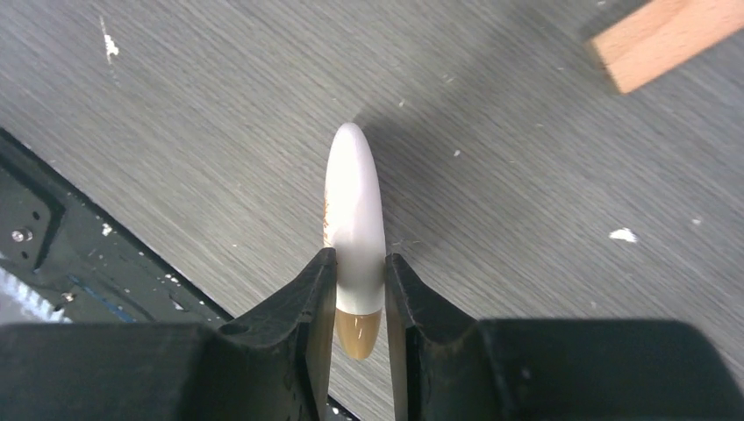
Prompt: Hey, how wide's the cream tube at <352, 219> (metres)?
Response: 0.024 metres

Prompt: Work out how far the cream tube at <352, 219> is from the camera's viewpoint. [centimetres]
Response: 14.9 centimetres

